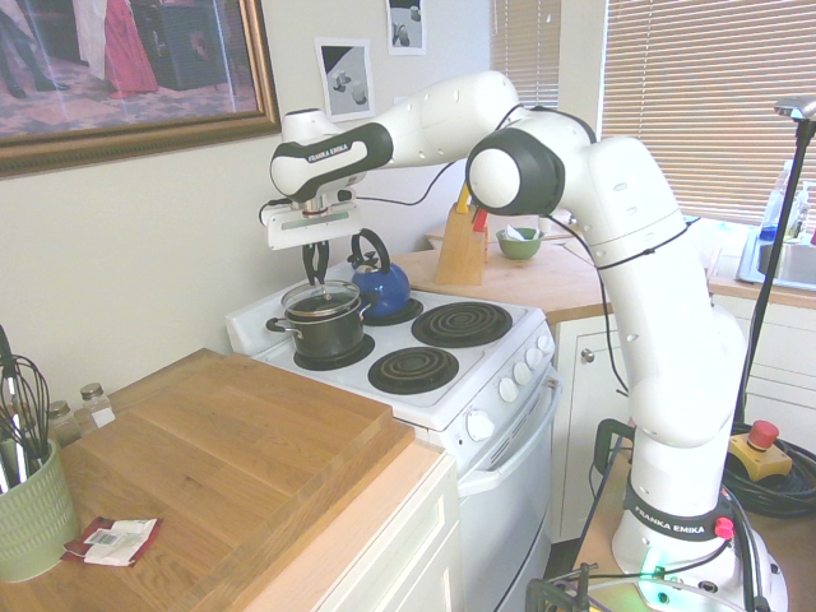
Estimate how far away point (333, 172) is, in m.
0.771
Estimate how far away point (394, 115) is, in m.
0.713
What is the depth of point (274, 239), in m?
0.985
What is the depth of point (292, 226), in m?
0.994
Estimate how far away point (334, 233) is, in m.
1.042
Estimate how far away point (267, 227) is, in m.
0.968
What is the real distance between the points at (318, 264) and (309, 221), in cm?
10.0
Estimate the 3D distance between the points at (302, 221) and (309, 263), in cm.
9.5
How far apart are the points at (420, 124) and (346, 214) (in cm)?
37.6
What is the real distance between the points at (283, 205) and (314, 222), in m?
0.068
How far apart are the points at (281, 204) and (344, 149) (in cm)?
27.7
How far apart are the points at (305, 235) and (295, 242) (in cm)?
2.5
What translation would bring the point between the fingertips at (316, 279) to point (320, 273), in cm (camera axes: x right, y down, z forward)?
1.1, -1.3, -1.5
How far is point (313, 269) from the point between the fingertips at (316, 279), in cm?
3.4
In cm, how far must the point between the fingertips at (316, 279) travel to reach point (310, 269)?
3.7
